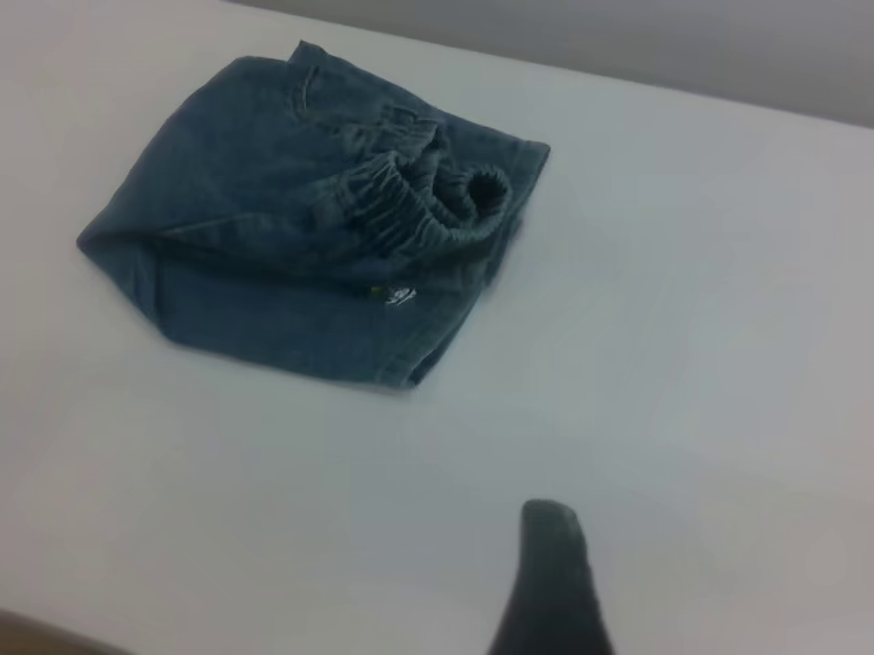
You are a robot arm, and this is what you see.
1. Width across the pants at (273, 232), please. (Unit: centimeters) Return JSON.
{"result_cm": 25.7}
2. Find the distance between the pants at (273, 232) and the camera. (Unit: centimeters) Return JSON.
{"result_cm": 54.2}
